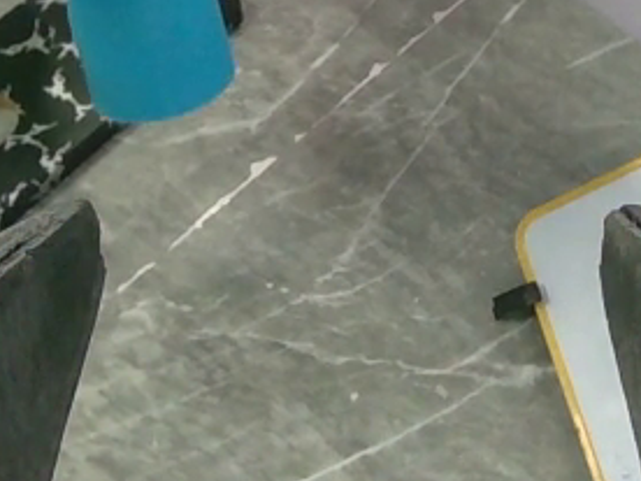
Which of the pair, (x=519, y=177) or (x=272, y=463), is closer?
(x=272, y=463)

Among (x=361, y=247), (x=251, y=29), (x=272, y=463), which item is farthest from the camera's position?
(x=251, y=29)

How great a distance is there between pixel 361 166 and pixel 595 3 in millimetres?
239

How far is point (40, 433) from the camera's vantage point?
0.129 m

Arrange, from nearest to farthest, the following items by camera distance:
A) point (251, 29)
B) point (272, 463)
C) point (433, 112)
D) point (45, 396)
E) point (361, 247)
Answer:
point (45, 396)
point (272, 463)
point (361, 247)
point (433, 112)
point (251, 29)

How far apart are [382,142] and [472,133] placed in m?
0.067

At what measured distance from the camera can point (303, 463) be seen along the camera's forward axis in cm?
56.8

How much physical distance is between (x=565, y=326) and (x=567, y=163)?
0.141 meters

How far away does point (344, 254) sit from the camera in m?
0.625

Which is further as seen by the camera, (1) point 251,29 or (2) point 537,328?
(1) point 251,29

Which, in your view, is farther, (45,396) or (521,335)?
(521,335)

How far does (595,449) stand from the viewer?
532 millimetres

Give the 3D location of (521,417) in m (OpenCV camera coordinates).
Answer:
(0.124, 0.107, 0.571)

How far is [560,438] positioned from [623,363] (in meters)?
0.448

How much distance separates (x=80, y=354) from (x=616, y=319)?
8.3 centimetres

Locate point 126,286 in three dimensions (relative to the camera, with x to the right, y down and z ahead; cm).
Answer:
(-12.7, 2.9, 62.4)

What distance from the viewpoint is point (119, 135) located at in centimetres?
67.6

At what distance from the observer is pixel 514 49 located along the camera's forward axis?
692mm

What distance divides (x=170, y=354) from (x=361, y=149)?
19.3 cm

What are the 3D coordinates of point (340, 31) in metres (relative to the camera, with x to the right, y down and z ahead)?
(0.016, -0.165, 0.709)

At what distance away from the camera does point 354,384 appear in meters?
0.586

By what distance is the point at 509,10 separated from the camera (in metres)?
0.711

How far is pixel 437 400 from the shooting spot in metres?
0.578
